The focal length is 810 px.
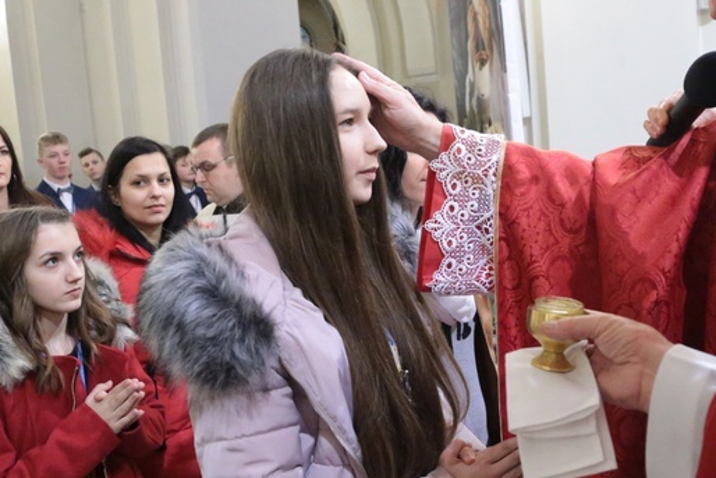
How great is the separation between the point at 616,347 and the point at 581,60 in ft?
11.9

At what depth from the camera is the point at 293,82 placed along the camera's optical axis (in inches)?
62.9

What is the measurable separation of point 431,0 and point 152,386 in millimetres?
11939

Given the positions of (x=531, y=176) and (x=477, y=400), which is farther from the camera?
(x=477, y=400)

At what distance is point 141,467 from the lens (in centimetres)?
246

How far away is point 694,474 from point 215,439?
775 mm

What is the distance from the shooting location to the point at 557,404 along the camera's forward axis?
49.3 inches

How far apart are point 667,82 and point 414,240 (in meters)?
2.93

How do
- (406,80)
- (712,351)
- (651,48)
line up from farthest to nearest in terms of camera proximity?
(406,80)
(651,48)
(712,351)

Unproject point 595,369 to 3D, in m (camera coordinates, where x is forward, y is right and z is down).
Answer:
(1.33, 0.40, 0.22)

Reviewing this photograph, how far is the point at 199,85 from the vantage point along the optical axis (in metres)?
7.51

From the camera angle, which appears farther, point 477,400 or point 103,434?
point 477,400

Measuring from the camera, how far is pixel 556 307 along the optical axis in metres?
1.21

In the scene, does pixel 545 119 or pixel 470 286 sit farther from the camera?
pixel 545 119

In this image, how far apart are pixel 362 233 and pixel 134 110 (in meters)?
6.63

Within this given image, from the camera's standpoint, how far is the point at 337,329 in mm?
1557

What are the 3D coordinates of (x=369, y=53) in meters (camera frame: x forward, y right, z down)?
(13.95, 0.21, -3.23)

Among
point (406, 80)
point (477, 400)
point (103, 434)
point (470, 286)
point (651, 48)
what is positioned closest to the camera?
point (470, 286)

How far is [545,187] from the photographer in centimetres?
173

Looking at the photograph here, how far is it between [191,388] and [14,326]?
1103 millimetres

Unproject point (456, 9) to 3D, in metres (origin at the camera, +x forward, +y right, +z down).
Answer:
(5.71, 0.71, -1.65)

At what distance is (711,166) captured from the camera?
1.57m

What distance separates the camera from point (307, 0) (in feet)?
54.7
